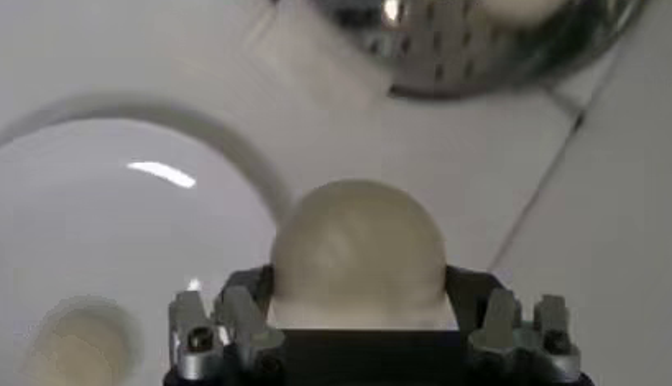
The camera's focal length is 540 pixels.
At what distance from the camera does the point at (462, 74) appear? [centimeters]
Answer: 39.6 cm
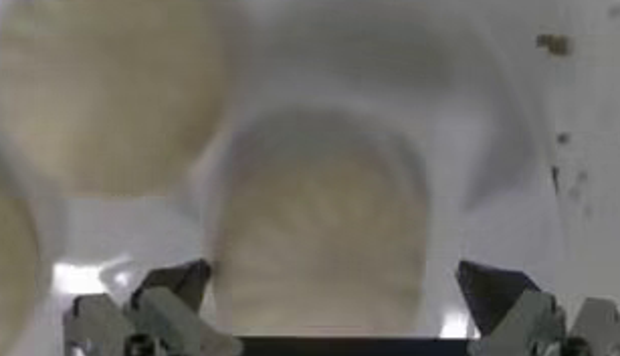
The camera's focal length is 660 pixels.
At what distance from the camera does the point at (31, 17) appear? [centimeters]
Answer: 22.3 cm
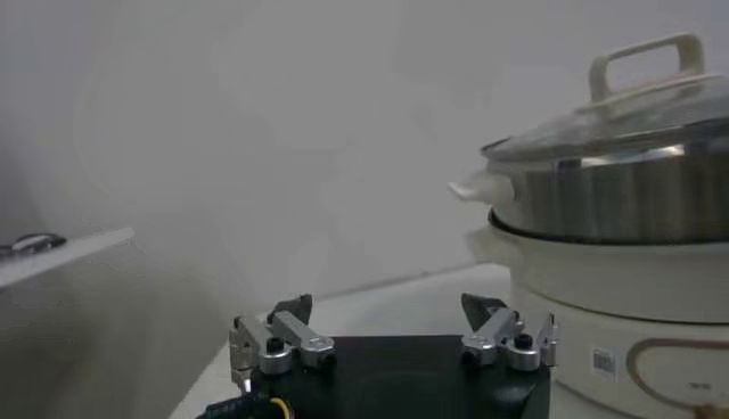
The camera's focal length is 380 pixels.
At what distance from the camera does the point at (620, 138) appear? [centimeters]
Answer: 23.3 cm
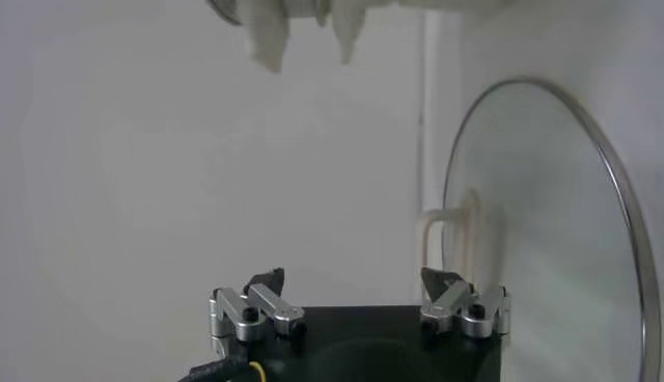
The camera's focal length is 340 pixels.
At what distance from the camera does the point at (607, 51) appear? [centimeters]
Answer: 17.3 cm
